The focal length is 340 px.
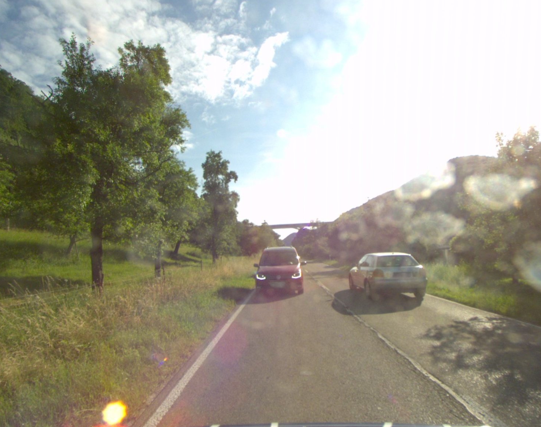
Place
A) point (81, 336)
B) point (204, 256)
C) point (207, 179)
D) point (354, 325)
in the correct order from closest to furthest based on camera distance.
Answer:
1. point (81, 336)
2. point (354, 325)
3. point (207, 179)
4. point (204, 256)

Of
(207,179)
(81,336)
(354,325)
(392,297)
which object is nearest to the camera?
(81,336)

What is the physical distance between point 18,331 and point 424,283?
8336 millimetres

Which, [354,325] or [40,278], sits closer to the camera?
[354,325]

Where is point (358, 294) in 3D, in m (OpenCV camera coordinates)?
(3.22, 2.98, 11.99)

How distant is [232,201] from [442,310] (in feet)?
78.1

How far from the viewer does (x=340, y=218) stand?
220ft

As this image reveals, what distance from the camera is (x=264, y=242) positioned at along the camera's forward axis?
206 feet

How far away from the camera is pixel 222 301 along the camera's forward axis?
10.9 m

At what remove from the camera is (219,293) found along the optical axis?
40.4 ft

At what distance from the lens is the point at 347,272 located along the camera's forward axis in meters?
24.1

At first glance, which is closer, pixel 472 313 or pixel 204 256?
pixel 472 313

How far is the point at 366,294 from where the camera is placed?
397 inches

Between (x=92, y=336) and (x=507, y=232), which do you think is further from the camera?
(x=507, y=232)

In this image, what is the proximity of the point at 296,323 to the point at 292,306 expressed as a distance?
7.83ft

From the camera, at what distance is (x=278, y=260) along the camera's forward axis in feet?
47.3

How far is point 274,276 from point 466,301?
6.00 m

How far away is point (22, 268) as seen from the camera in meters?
13.6

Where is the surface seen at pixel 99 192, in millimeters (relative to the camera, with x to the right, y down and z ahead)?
(-5285, -603, 10686)

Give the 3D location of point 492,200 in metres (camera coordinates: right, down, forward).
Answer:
(7.21, -0.38, 10.93)

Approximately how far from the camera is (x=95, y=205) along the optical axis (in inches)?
393

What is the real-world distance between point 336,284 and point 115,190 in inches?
402

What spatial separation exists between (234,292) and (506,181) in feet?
33.0
